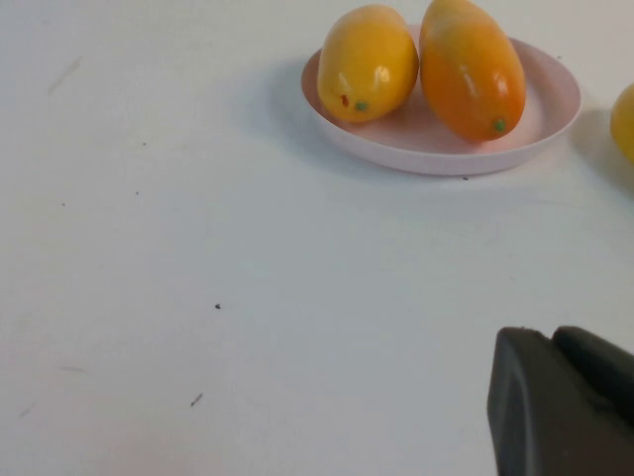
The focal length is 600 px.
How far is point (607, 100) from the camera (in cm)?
42.2
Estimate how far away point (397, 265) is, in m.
0.304
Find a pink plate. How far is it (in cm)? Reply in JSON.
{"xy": [408, 141], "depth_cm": 38.4}
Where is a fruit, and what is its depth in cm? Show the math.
Position in the image: (369, 59)
Opposite edges: (319, 63), (417, 63)
Size in pixels = 417 − 319 = 98 px
Physical size ≈ 6.1 cm
Distance = focal length × physical size / size in pixels = 600 × 6.1 / 98 = 37.3 cm
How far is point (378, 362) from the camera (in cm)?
26.1
